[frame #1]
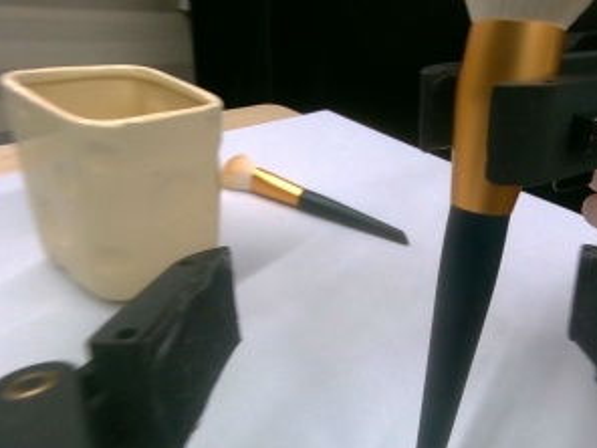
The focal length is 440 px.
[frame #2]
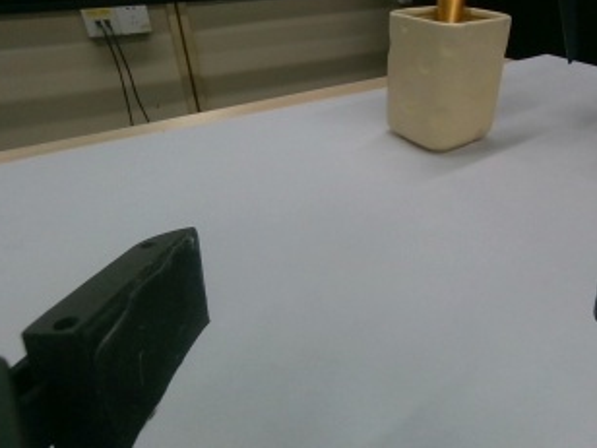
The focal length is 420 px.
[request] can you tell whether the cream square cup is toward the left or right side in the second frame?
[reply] right
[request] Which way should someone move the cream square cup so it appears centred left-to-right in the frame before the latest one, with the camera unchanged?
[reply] right
